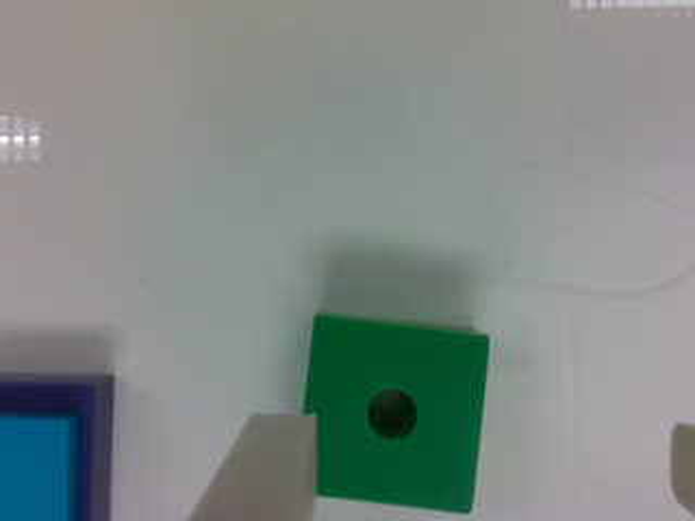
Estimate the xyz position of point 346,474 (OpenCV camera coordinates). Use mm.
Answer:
(-1, 70, 218)

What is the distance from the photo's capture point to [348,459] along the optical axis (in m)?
0.218

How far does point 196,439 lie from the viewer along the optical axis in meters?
0.248

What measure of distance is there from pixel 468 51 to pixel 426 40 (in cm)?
1.6

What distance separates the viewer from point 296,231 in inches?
9.81

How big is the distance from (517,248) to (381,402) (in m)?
0.076

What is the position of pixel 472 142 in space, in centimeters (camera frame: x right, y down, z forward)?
(4.6, -4.4, 25.0)

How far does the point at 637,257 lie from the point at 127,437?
201 mm

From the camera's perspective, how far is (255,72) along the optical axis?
25.0 centimetres

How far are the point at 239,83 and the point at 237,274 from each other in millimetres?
72

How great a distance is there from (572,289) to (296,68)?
13.2 cm

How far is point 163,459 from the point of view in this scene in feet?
0.814

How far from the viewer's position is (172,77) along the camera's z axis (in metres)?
0.250

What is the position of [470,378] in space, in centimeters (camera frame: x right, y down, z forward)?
(4.0, 3.9, 21.8)

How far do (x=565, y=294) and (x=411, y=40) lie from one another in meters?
0.111

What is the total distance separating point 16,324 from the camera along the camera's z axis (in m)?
0.249

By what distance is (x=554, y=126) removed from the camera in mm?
250

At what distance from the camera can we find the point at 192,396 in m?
0.248
